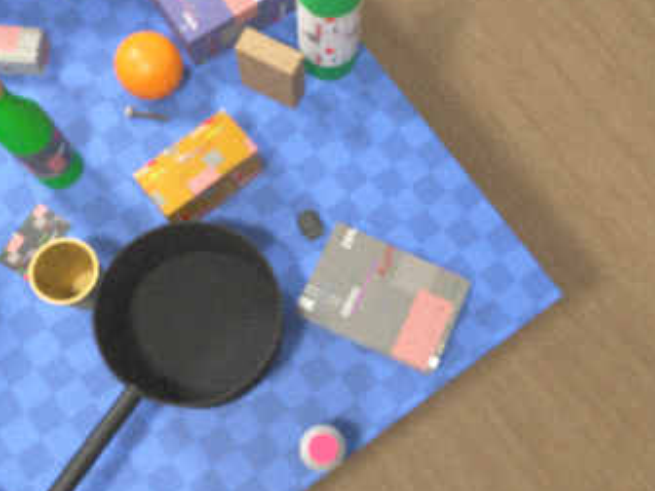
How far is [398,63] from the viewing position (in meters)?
1.957

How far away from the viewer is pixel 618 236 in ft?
6.044

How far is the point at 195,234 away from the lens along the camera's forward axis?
86.7 centimetres

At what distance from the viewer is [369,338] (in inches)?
34.62

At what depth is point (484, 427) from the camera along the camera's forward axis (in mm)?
1720

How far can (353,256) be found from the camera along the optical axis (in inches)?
35.62

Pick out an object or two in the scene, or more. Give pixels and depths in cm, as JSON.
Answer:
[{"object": "bottle", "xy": [26, 131], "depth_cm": 81.0}]

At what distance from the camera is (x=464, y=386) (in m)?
1.743
